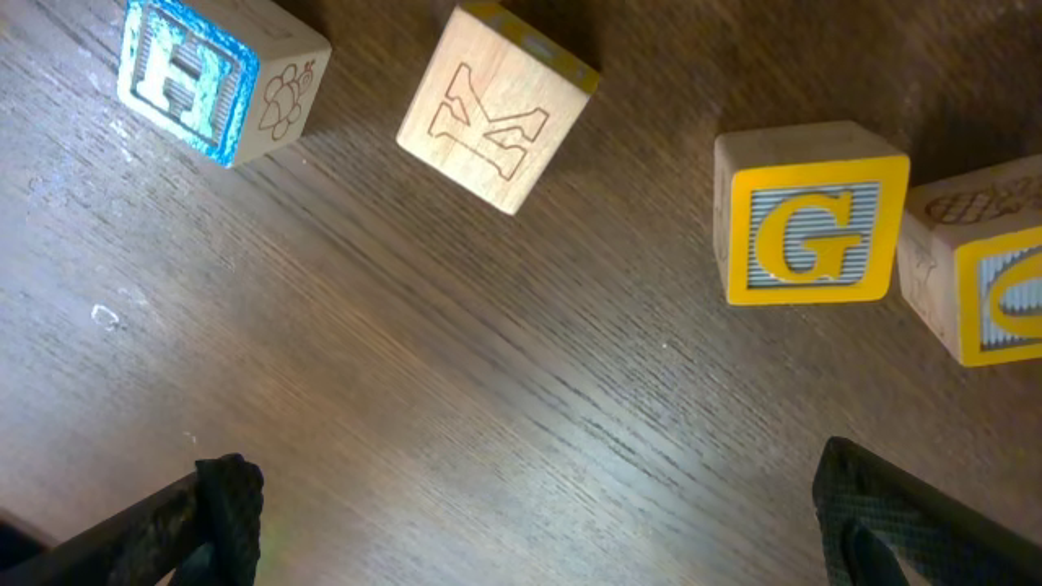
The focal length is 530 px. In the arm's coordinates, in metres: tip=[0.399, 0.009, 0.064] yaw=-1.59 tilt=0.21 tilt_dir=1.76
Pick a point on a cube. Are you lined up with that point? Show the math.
Cube: at (811, 179)
Spot straight below the gripper: (568, 296)
Offset right in the image ≈ 0.048 m
Offset up in the image ≈ 0.047 m
Image right, in the arm's axes = (cos(yaw), sin(yaw)) = (cos(-1.59), sin(-1.59)) = (-0.019, -1.000)
Image up, in the arm's axes = (-sin(yaw), cos(yaw)) = (1.000, -0.019)
Move = offset right · image right + offset up · image up = 0.048 · (-0.019, -1.000) + 0.047 · (1.000, -0.019) = (0.046, -0.049) m
Goal = tip + move = (0.399, 0.009) + (0.046, -0.049) = (0.445, -0.040) m
Distance to move = √(0.046² + (-0.049)²) = 0.067 m
Lined up (within 0.02 m)? 0.067 ≥ 0.02, so no
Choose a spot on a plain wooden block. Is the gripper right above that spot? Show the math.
Plain wooden block: at (971, 230)
Spot straight below the gripper: (568, 296)
Offset right in the image ≈ 0.080 m
Offset up in the image ≈ 0.038 m
Image right, in the arm's axes = (cos(yaw), sin(yaw)) = (cos(-1.59), sin(-1.59)) = (-0.019, -1.000)
Image up, in the arm's axes = (-sin(yaw), cos(yaw)) = (1.000, -0.019)
Move = offset right · image right + offset up · image up = 0.080 · (-0.019, -1.000) + 0.038 · (1.000, -0.019) = (0.036, -0.081) m
Goal = tip + move = (0.399, 0.009) + (0.036, -0.081) = (0.435, -0.072) m
Distance to move = √(0.036² + (-0.081)²) = 0.089 m
Lined up (within 0.02 m)? 0.089 ≥ 0.02, so no
